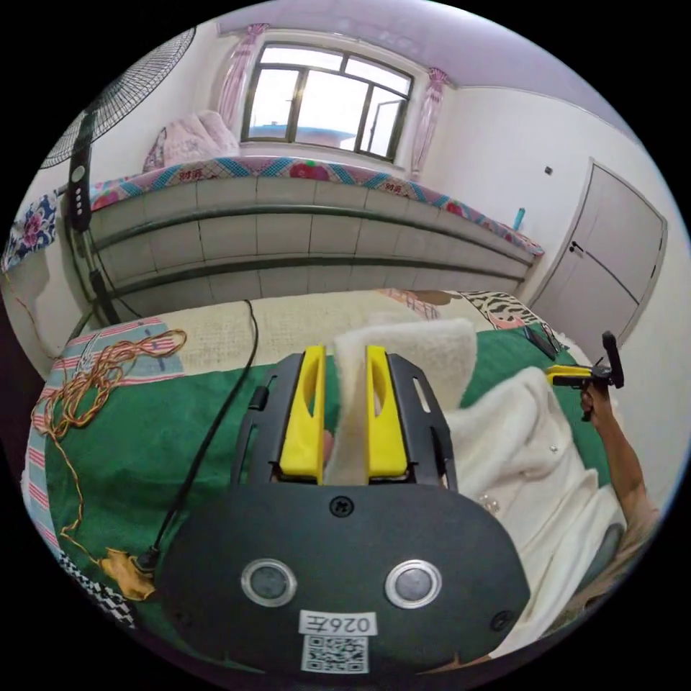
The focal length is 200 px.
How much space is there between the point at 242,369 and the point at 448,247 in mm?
1186

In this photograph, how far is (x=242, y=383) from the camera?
247mm

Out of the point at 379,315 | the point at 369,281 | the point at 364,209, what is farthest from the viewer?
the point at 369,281

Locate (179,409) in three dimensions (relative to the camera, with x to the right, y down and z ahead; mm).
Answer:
(-216, 73, 198)

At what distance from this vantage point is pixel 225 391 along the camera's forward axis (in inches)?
9.19

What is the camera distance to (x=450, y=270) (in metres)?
1.12

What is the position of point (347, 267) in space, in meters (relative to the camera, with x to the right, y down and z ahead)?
(-0.006, -0.376, 0.853)

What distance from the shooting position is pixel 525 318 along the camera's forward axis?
2.132ft

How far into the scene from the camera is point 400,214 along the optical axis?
74.7 centimetres

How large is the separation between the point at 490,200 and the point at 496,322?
2346 millimetres

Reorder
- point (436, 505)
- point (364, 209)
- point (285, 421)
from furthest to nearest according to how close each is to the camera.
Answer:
point (364, 209) → point (285, 421) → point (436, 505)

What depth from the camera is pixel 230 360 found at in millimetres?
284

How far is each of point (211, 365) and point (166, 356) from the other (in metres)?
0.10

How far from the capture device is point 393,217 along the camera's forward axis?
29.28 inches

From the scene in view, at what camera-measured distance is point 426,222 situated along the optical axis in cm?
81.2

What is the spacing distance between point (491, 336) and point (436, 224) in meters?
0.71

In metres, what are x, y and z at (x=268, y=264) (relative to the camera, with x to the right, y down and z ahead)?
(-0.312, -0.339, 0.706)

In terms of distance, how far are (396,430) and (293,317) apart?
354 mm

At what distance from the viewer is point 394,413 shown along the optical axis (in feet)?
0.27

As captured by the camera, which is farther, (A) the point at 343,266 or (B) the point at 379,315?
(A) the point at 343,266

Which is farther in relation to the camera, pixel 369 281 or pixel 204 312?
pixel 369 281

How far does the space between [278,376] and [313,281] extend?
81.8cm

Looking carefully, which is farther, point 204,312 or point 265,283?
point 265,283
